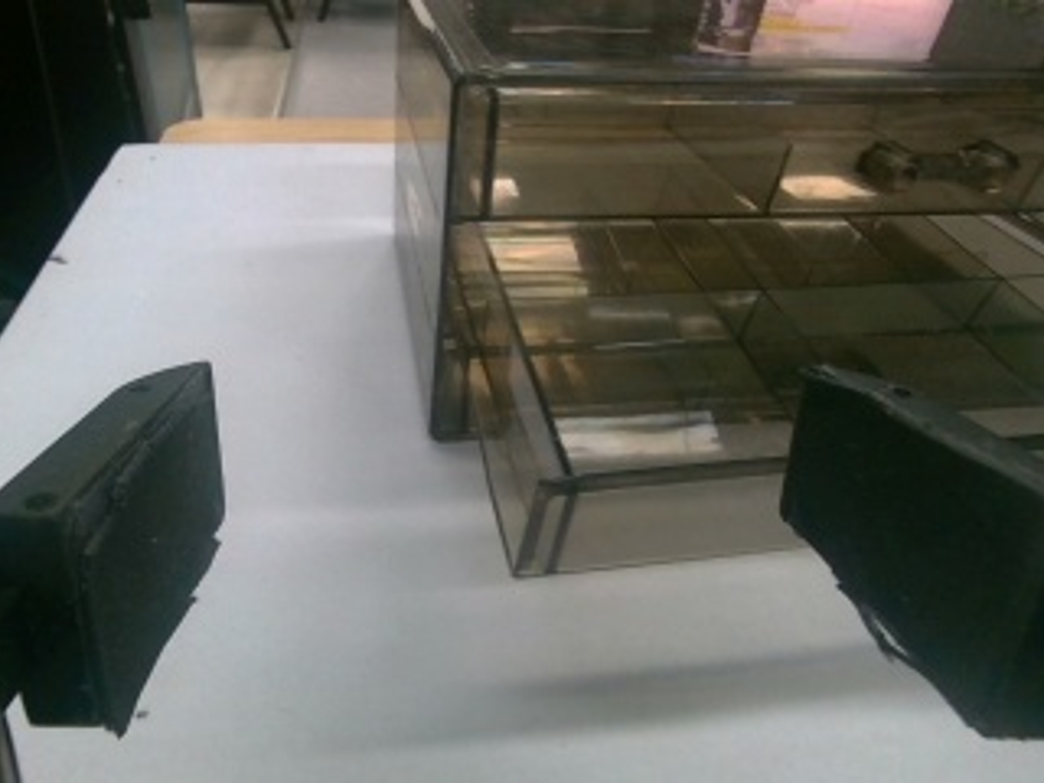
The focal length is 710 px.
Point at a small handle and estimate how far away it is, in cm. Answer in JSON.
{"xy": [934, 161], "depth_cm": 17.0}
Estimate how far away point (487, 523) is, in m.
0.189
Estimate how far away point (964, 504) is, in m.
0.071
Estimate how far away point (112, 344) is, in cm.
24.3
